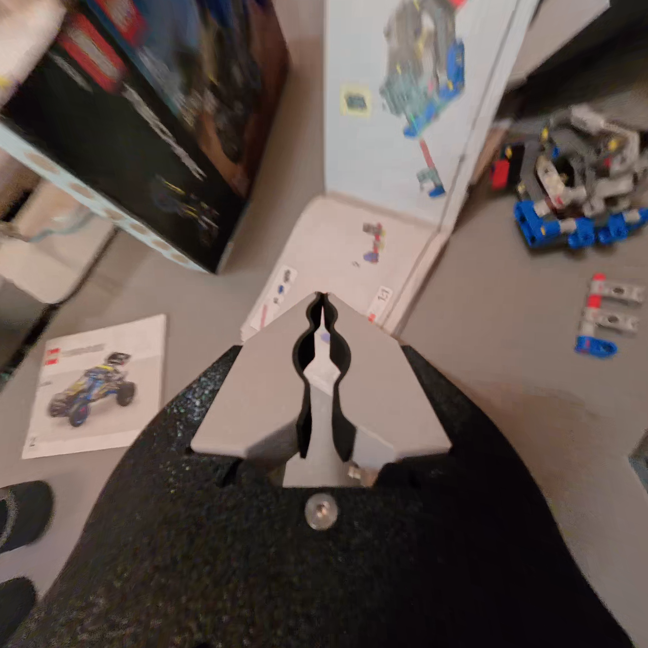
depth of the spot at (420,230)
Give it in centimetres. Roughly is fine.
Looks like 19cm.
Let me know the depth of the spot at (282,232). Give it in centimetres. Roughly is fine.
The spot at (282,232) sits about 23cm away.
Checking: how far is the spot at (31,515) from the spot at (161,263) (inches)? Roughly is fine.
Looks like 8in.
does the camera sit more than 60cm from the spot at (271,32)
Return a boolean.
False
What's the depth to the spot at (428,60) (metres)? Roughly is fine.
0.14m.
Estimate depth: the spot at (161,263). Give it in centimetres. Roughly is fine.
About 26cm.
